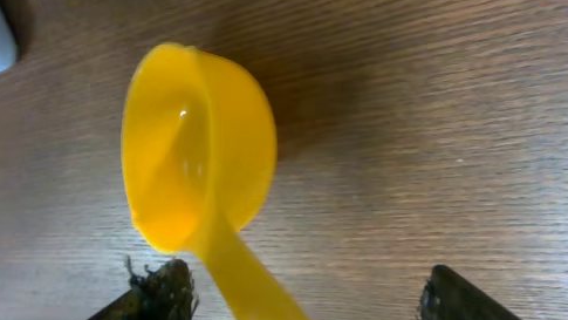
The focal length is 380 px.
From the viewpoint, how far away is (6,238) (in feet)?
0.817

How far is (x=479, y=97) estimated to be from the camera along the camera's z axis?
11.0 centimetres

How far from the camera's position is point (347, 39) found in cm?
12.2

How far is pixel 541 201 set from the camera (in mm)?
111

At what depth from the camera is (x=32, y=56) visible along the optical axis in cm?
18.9

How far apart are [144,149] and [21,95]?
111 millimetres

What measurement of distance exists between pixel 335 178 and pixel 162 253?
102mm

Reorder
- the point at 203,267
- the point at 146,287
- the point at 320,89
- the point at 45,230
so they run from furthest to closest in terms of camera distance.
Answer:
the point at 45,230 > the point at 203,267 > the point at 320,89 > the point at 146,287

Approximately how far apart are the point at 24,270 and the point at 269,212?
0.189 m

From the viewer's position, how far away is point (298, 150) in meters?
0.142

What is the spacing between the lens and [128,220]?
19.5 centimetres

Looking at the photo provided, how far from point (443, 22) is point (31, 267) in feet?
0.879

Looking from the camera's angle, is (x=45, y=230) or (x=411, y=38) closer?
(x=411, y=38)

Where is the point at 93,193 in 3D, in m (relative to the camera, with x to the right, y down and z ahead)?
(-0.096, 0.017, 0.200)

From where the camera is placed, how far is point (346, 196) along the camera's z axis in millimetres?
139

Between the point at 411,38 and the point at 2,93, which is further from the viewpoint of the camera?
the point at 2,93

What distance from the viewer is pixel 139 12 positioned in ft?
0.506

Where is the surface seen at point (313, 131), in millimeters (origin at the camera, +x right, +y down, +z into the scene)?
(11, -10, 137)

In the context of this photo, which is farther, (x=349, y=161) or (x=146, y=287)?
(x=349, y=161)

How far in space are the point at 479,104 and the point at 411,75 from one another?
22 mm

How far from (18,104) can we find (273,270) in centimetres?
15.8

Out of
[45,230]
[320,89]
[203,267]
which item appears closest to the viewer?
[320,89]

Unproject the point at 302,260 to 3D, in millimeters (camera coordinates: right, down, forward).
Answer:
(8, 41, 156)
